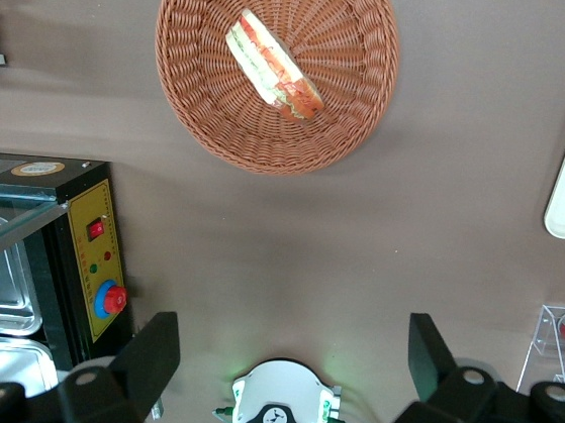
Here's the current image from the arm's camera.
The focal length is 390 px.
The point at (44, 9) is 0.0 cm above the work surface.
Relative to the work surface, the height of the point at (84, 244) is 9.1 cm.
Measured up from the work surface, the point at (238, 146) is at 3.3 cm.
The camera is 54.8 cm above the work surface.
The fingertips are 41.6 cm off the work surface.
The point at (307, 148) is 3.0 cm above the work surface.
